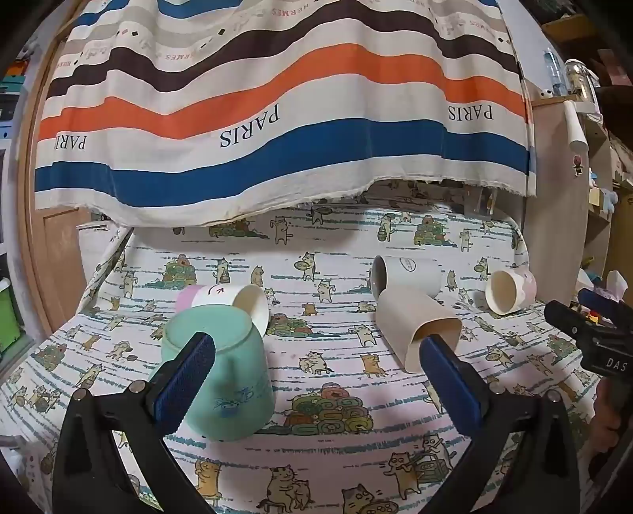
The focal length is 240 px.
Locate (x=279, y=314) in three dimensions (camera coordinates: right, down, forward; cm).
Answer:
(-5.5, 7.7, 35.9)

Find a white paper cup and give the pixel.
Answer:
(237, 303)

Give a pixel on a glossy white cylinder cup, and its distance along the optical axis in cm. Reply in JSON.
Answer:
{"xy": [408, 275], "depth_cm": 37.2}

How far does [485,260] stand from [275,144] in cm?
49.5

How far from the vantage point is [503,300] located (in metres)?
0.352

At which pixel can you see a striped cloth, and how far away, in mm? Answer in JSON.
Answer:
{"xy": [277, 99], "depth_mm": 314}

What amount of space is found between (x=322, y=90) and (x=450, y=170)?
333mm

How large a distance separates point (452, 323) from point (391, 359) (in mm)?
82

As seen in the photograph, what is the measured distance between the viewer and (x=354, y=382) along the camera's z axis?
0.227 m

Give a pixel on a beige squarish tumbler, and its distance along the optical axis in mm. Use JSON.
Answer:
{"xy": [419, 324], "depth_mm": 223}

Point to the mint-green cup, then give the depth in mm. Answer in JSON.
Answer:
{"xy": [226, 380], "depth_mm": 139}

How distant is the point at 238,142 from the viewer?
1.156 ft

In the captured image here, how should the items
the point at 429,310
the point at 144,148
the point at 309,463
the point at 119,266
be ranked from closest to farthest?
the point at 309,463 < the point at 429,310 < the point at 144,148 < the point at 119,266

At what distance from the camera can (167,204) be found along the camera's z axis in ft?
1.097

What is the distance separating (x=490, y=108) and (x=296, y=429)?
0.620 meters

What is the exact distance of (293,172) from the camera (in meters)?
0.313

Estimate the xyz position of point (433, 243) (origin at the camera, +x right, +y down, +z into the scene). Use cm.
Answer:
(24.4, -4.3, 45.9)

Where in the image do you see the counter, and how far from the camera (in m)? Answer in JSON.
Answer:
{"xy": [317, 467], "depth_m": 0.133}

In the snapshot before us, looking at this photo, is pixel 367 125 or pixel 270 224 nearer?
pixel 367 125

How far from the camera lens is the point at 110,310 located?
338 millimetres

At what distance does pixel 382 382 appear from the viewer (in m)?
0.224

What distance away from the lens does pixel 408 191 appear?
58.0 centimetres
